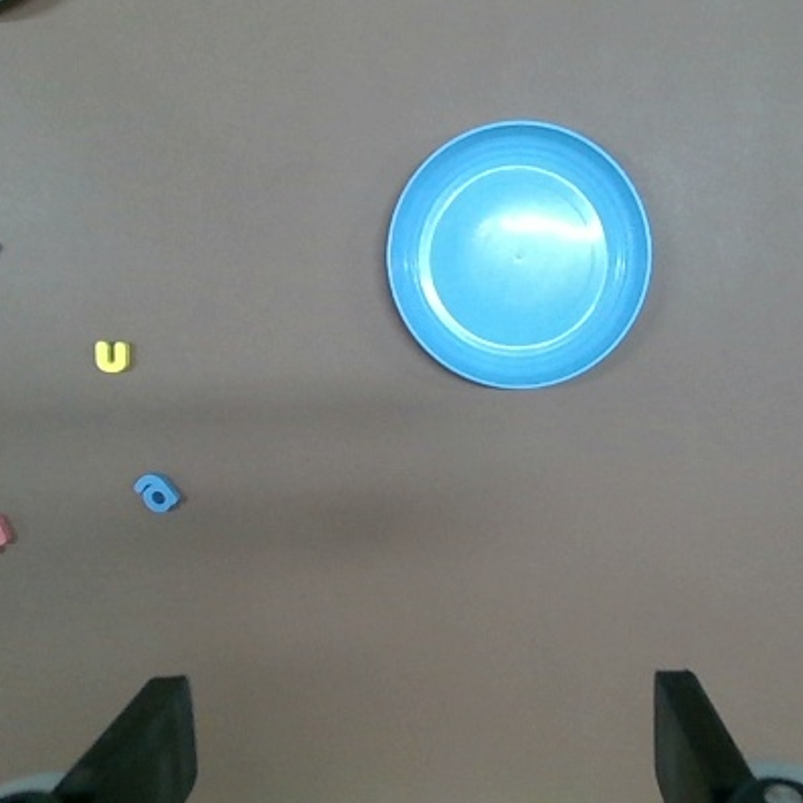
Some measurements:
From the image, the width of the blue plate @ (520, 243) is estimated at 19.7 centimeters.
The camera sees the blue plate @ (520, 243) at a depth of 60.0 centimeters.
